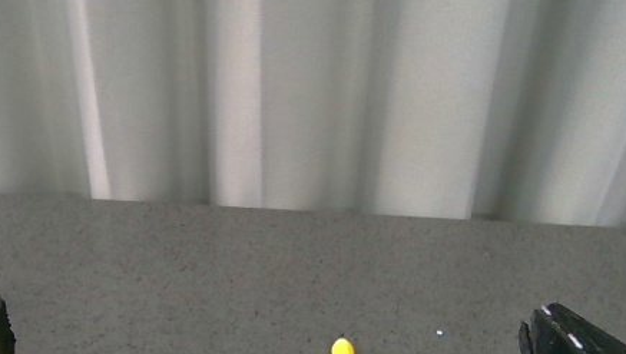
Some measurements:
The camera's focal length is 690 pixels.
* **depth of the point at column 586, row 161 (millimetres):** 625
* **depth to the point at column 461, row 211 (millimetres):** 655
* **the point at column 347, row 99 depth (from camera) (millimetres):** 612
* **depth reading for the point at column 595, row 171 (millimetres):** 625
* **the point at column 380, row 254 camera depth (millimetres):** 596
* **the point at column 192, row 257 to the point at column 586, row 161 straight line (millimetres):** 352
